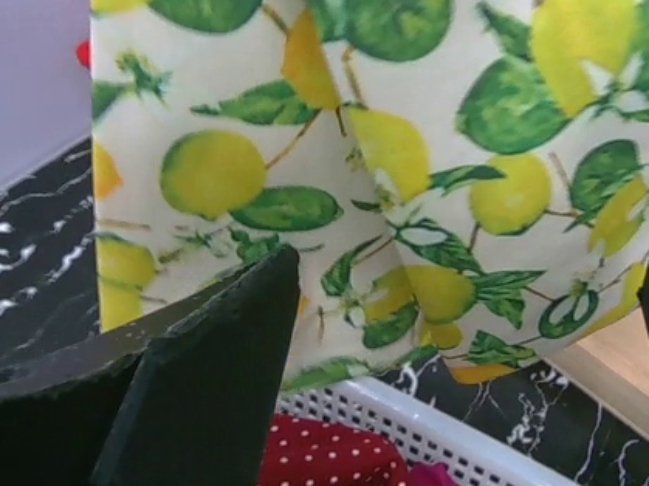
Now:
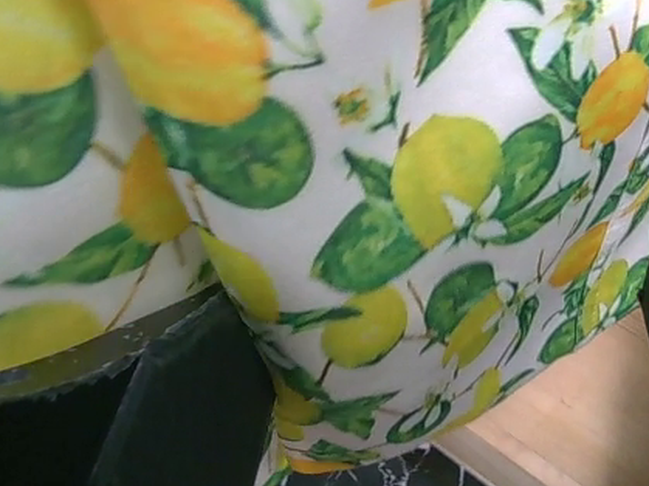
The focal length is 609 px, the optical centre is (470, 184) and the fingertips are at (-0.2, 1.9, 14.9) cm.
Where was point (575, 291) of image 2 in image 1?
out of view
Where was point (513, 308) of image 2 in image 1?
out of view
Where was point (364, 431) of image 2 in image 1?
[516, 315]
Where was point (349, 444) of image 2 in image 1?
[504, 335]
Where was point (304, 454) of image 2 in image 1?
[464, 358]
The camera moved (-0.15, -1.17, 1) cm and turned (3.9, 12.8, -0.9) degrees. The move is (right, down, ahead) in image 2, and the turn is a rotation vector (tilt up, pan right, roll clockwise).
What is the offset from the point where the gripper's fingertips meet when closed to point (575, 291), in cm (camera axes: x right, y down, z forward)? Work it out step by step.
Same point in image 1: out of view, so can't triangulate
Depth ≈ 16.9 cm
Right of the camera = (x - centre x) · depth / focal length = (575 - 470) · 16.9 / 609 = 2.9 cm
Down from the camera = (y - centre y) · depth / focal length = (291 - 184) · 16.9 / 609 = 3.0 cm
Offset = (right, down, depth) - fingertips = (2.9, 3.0, 16.9) - (-0.2, 1.9, 14.9) = (3.1, 1.1, 2.0) cm
Would the fingertips close on that exact spot? no
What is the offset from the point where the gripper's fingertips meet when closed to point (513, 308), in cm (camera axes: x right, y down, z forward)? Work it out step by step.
Same point in image 1: out of view, so can't triangulate
Depth ≈ 14.6 cm
Right of the camera = (x - centre x) · depth / focal length = (513 - 470) · 14.6 / 609 = 1.0 cm
Down from the camera = (y - centre y) · depth / focal length = (308 - 184) · 14.6 / 609 = 3.0 cm
Offset = (right, down, depth) - fingertips = (1.0, 3.0, 14.6) - (-0.2, 1.9, 14.9) = (1.2, 1.1, -0.3) cm
Would the fingertips close on that exact spot? yes
